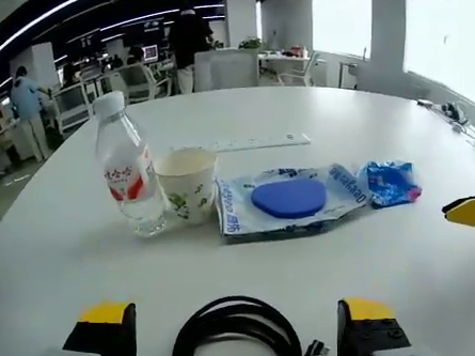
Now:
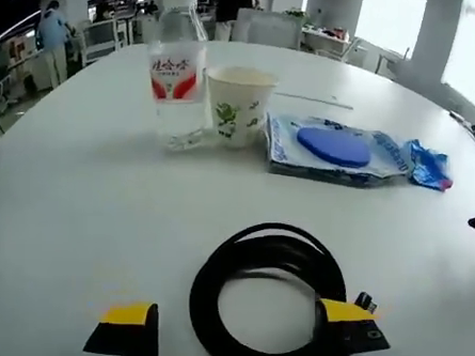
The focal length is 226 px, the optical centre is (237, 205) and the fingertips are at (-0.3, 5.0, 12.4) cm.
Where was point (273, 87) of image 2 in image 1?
[213, 166]
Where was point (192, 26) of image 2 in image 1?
[127, 133]
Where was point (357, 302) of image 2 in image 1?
[310, 348]
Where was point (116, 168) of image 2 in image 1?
[100, 259]
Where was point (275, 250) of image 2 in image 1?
[235, 318]
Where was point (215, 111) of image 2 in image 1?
[169, 198]
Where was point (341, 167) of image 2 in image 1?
[293, 221]
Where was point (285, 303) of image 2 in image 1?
out of view
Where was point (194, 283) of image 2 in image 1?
[172, 352]
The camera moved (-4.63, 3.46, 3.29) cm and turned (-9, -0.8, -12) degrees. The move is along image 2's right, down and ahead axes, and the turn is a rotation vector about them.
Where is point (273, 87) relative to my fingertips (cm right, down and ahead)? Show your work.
In image 1: (213, 166)
Lens distortion: too large to triangulate
Depth ≈ 20.0 cm
Right of the camera ≈ 3.6 cm
Down from the camera ≈ -11.7 cm
From the fingertips = (right, down, depth) - fingertips = (3.6, -11.7, 20.0) - (-0.3, 5.0, 12.4) = (3.9, -16.7, 7.6) cm
Would the fingertips close on that exact spot? no
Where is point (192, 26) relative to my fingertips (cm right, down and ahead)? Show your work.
In image 1: (127, 133)
Lens distortion: too large to triangulate
Depth ≈ 15.1 cm
Right of the camera ≈ -3.9 cm
Down from the camera ≈ -15.9 cm
From the fingertips = (right, down, depth) - fingertips = (-3.9, -15.9, 15.1) - (-0.3, 5.0, 12.4) = (-3.6, -20.9, 2.7) cm
Would the fingertips close on that exact spot? no
